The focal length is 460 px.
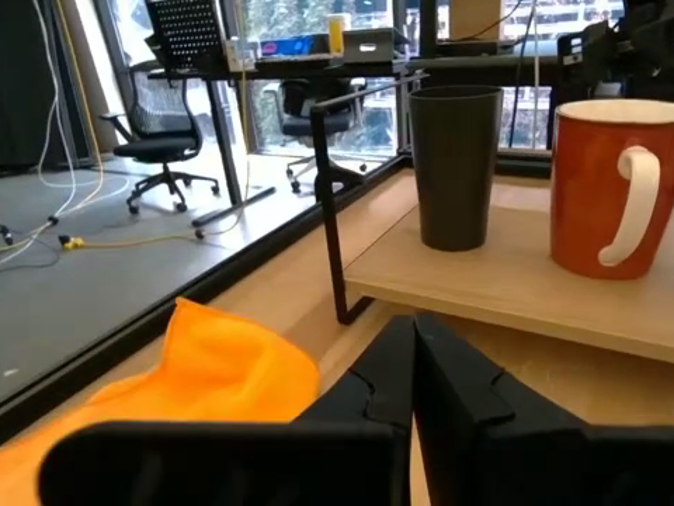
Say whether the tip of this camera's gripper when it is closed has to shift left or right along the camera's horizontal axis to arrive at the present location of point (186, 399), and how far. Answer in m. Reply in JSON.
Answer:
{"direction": "left", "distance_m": 0.114}

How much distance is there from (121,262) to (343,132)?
5.563 feet

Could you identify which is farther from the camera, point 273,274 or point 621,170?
point 273,274

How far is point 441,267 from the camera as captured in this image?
0.364 meters

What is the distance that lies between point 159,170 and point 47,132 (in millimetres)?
1057

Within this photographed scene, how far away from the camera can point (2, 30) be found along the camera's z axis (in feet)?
12.379

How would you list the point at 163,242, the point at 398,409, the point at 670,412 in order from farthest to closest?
the point at 163,242 → the point at 670,412 → the point at 398,409

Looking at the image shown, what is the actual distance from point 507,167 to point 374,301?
16.31 inches

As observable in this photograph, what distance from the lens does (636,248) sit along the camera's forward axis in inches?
12.03

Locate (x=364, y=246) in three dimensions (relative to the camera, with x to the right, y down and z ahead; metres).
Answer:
(0.032, -0.007, 0.515)

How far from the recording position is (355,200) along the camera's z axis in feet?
2.152

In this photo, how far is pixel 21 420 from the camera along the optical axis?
12.36 inches

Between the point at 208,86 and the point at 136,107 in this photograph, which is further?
the point at 136,107

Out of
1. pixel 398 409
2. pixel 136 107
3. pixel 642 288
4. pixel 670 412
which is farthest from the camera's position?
pixel 136 107

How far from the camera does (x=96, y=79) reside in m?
4.026

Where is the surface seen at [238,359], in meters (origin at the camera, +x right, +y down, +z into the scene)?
(-0.065, 0.070, 0.304)

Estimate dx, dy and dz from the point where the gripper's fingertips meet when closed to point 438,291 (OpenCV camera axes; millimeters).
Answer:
(57, 8, 223)

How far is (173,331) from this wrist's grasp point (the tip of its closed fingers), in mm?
242

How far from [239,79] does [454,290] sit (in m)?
2.276

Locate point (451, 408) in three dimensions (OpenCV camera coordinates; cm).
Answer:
(1.8, 2.4, 6.9)

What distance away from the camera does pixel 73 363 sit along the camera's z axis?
0.349 metres

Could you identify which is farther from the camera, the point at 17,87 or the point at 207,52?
the point at 17,87

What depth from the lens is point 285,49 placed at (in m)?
2.587

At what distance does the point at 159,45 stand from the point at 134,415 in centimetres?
235.2

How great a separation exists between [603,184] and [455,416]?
29.3cm

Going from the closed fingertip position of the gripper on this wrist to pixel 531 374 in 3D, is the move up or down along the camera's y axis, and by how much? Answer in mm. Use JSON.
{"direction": "down", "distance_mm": 64}

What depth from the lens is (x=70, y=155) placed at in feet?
13.686
